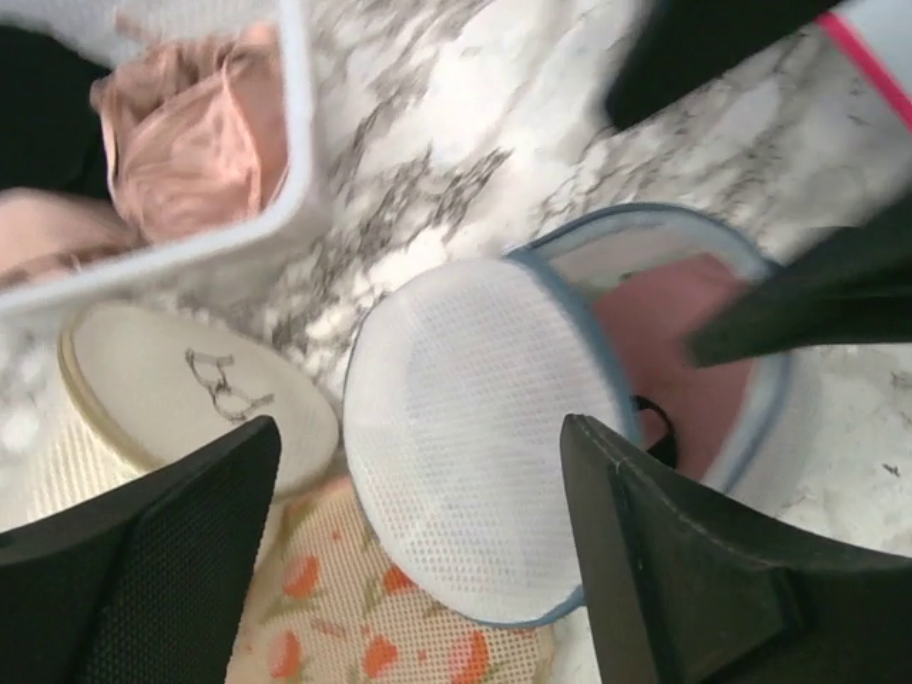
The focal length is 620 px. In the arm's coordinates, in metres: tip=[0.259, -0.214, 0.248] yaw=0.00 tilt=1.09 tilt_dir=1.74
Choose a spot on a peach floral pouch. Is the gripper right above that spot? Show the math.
Peach floral pouch: at (344, 626)
Spot straight below the gripper: (510, 444)
Offset right in the picture: about -0.116 m
Offset up in the picture: about -0.097 m
Picture right, in the arm's axes = (cos(yaw), sin(yaw)) = (cos(0.00), sin(0.00)) = (1.000, 0.000)
Picture up, in the arm's axes = (-sin(yaw), cos(yaw)) = (0.000, 1.000)
Move = offset right * picture right + offset up * picture up = -0.116 * (1.000, 0.000) + (-0.097) * (0.000, 1.000) = (-0.116, -0.097) m
New position = tip + move = (0.259, -0.214) + (-0.116, -0.097) = (0.143, -0.311) m
Length of the move = sqrt((-0.116)^2 + (-0.097)^2) = 0.151 m
Lined up (within 0.02 m)? 0.151 >= 0.02, so no
